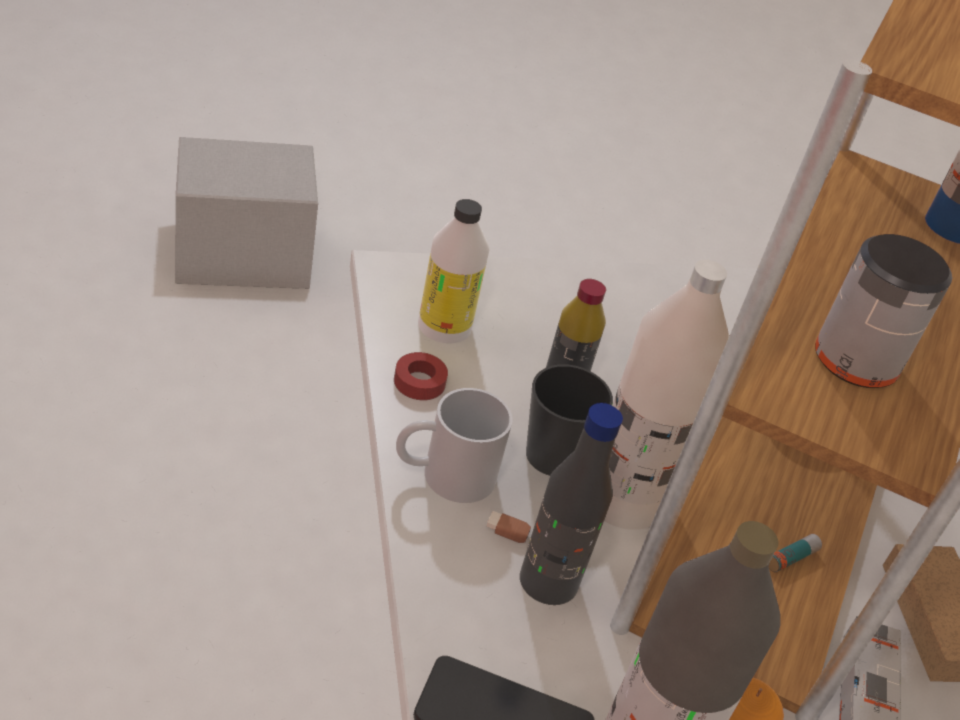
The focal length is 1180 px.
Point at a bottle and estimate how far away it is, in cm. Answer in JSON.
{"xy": [664, 393], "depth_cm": 111.1}
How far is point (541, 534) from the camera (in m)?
1.100
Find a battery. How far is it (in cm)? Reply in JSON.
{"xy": [795, 552], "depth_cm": 121.1}
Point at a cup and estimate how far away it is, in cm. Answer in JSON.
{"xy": [564, 400], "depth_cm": 128.9}
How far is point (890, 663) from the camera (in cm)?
111.8
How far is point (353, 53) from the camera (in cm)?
341.4
